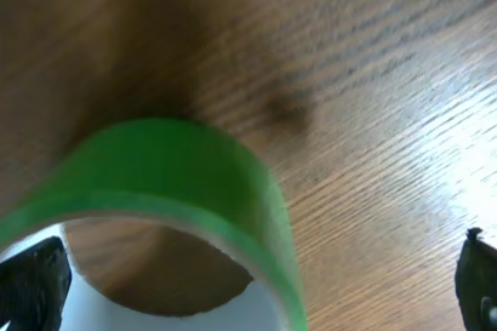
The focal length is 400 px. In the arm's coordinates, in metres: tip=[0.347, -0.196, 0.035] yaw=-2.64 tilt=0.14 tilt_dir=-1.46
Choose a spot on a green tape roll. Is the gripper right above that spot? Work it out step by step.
Green tape roll: at (163, 170)
Where the gripper would land: (262, 258)
Offset right in the picture ≈ -0.023 m
Offset up in the picture ≈ 0.020 m
Picture right, in the arm's axes = (cos(yaw), sin(yaw)) = (cos(-2.64), sin(-2.64)) = (-0.877, -0.481)
Picture up, in the arm's axes = (-sin(yaw), cos(yaw)) = (0.481, -0.877)
Move = offset right * picture right + offset up * picture up = -0.023 * (-0.877, -0.481) + 0.020 * (0.481, -0.877) = (0.030, -0.006) m
Target = tip + move = (0.347, -0.196) + (0.030, -0.006) = (0.377, -0.202) m
Distance to move = sqrt(0.030^2 + (-0.006)^2) = 0.031 m
Lined up (within 0.02 m)? 0.031 >= 0.02, so no
